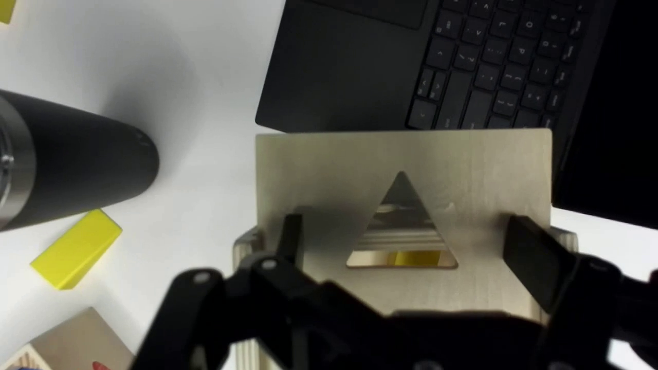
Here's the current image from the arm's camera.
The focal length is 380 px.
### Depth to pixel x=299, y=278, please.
Depth: 108 mm.

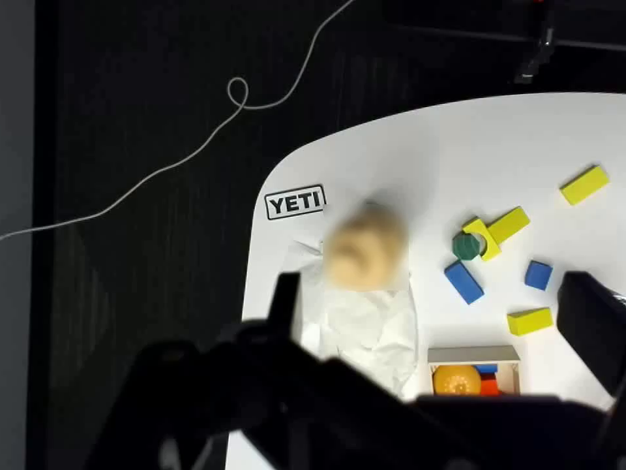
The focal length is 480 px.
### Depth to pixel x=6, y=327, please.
Depth: 1715 mm.

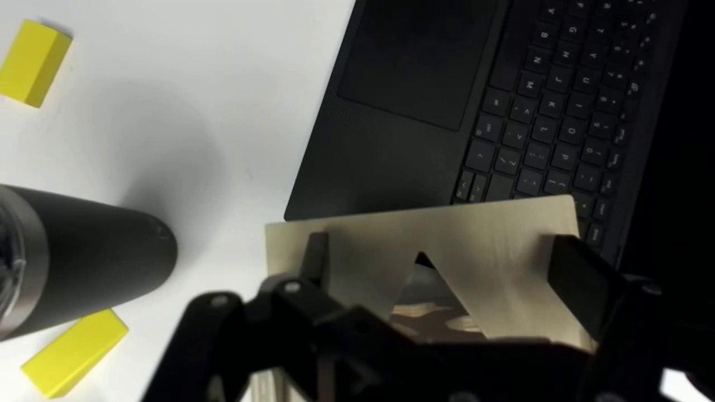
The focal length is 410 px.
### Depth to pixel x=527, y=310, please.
Depth: 163 mm.

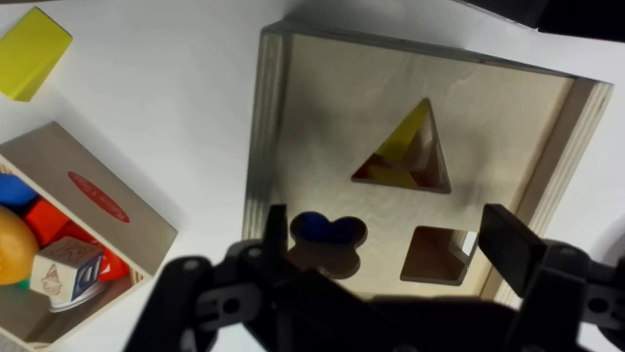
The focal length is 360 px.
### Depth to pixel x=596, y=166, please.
Depth: 312 mm.

